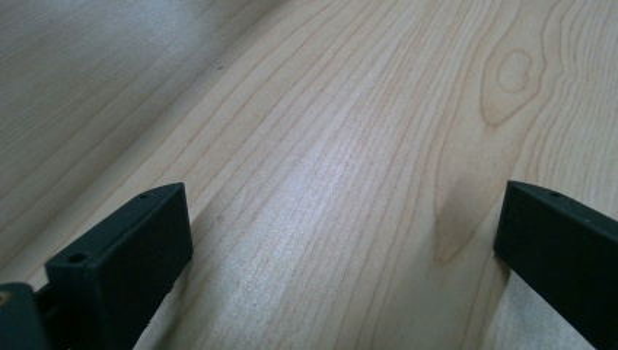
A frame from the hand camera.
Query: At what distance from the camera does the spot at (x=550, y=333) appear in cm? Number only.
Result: 8.7
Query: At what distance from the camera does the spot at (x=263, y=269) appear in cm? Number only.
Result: 9.4
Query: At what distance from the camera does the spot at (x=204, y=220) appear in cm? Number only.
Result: 10.0
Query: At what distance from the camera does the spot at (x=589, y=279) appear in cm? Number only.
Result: 6.6
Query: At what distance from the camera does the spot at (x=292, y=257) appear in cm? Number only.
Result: 9.6
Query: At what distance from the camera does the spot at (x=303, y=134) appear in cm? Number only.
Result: 12.2
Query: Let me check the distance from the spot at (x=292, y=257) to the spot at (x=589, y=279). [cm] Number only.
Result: 7.1
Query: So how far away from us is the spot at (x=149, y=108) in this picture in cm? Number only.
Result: 13.0
